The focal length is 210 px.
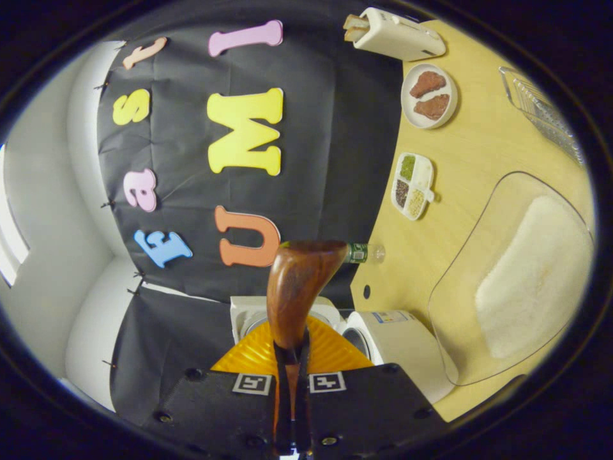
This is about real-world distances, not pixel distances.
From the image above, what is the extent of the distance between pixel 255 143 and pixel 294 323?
675mm

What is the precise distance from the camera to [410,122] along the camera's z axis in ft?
1.282

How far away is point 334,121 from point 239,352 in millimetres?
677

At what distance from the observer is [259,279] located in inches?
35.14

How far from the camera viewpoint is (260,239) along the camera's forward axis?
0.815 meters

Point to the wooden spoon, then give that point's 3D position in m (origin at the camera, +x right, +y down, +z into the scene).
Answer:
(296, 287), at (-0.004, 0.027, 0.081)

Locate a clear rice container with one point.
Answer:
[516,280]

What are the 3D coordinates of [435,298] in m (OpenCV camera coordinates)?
(0.273, 0.156, 0.341)

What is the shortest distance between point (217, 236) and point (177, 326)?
606mm

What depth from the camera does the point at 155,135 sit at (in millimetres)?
574

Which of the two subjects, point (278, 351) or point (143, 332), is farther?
point (143, 332)

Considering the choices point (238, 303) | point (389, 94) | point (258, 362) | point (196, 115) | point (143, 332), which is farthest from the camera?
point (143, 332)

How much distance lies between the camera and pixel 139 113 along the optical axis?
49.8 centimetres

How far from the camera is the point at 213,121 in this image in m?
0.575

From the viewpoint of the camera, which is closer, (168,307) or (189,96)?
(189,96)

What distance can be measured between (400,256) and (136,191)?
3.624 feet

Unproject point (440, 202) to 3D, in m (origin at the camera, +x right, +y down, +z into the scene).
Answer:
(0.285, -0.067, 0.363)

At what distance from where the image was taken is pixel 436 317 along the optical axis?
0.320 metres

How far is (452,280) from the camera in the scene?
0.303 m
